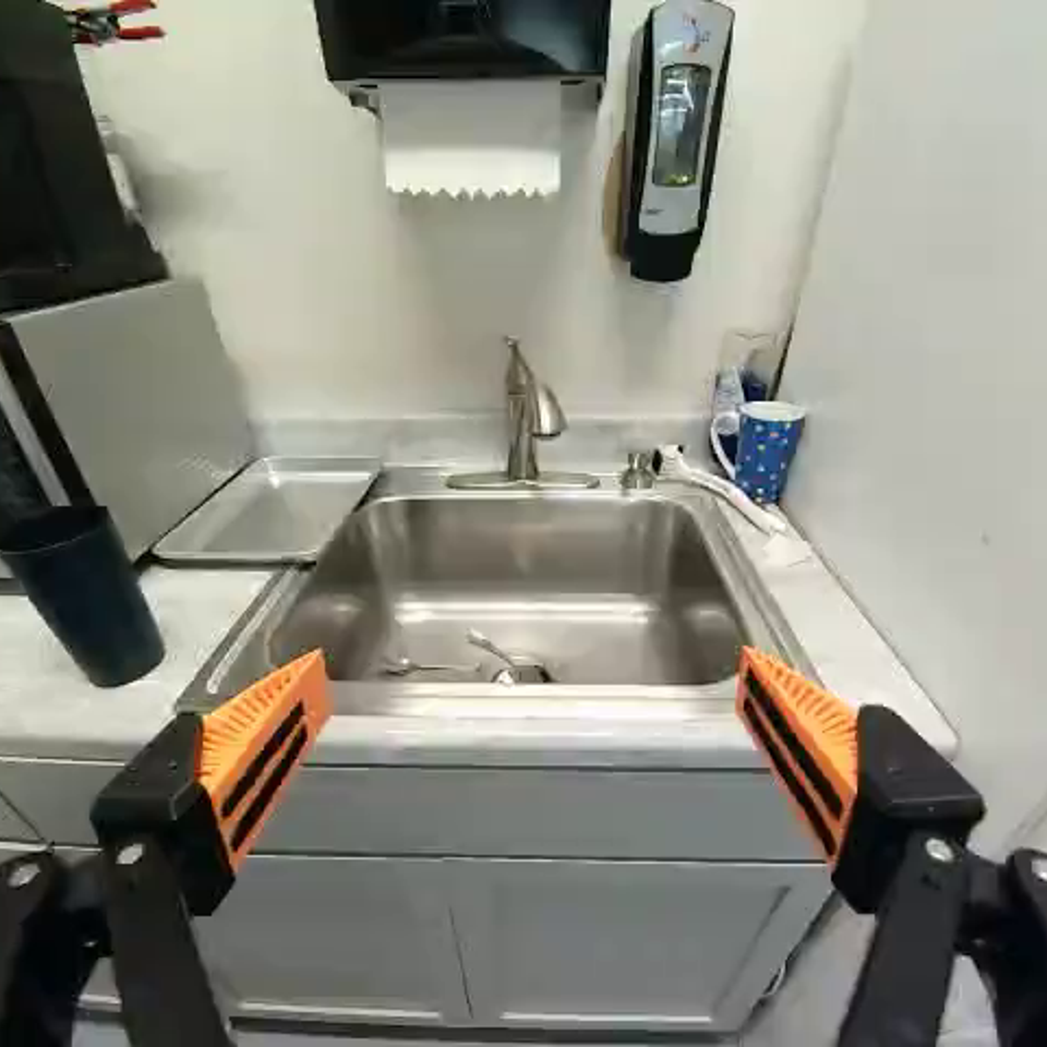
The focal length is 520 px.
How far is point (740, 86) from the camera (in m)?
0.640
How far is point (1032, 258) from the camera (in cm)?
36.5
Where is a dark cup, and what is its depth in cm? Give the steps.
Pixel: (86, 596)
Opposite edges: (40, 511), (133, 678)
Size in pixels = √((133 − 40)² + (678 − 511)²) = 191 px
True size ≈ 17.5 cm
Distance = focal length × true size ÷ size in pixels = 520 × 17.5 ÷ 191 = 47.6 cm
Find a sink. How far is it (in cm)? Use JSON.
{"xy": [574, 570], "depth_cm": 83.6}
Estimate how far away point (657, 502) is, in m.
0.782
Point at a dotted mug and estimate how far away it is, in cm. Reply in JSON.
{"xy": [764, 450], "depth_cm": 71.5}
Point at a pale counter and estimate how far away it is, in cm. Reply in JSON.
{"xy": [869, 635], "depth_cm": 53.6}
